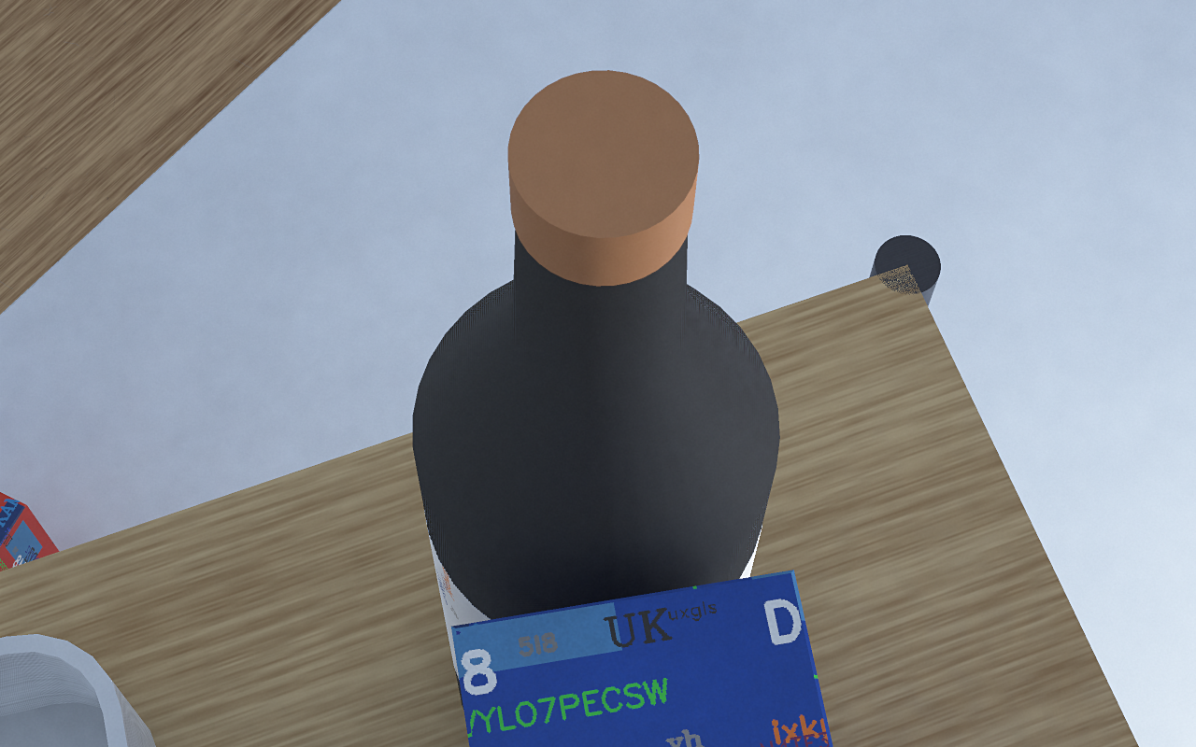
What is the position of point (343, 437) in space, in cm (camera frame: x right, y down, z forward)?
(-13.4, 3.4, 111.0)

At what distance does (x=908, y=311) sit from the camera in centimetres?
65.2

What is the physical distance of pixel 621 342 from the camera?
361 mm

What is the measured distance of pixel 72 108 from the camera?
196.8 cm

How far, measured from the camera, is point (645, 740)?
0.39 meters

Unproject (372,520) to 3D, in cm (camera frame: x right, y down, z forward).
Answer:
(-6.7, 4.3, 62.3)

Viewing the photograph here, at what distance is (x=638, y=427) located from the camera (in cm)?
38.9

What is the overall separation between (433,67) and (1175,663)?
519 mm

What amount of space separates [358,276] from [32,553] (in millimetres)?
249

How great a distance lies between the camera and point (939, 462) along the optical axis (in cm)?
63.3

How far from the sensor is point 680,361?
38.7 cm

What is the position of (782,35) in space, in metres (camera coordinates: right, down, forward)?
(0.106, -0.194, 1.211)

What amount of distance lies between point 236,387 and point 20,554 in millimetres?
180

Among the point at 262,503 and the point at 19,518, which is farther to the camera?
the point at 19,518

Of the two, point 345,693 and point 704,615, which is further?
point 345,693

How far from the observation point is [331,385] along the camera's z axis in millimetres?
1122

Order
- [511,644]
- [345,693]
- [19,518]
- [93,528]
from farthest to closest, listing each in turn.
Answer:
[93,528], [19,518], [345,693], [511,644]

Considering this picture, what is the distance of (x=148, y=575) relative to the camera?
0.62 metres

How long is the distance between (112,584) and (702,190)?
61.2 cm

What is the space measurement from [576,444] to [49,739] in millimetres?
268

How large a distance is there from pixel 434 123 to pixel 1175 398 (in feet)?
1.42

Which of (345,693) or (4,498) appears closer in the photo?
(345,693)

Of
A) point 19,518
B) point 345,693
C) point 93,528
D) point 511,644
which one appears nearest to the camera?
point 511,644
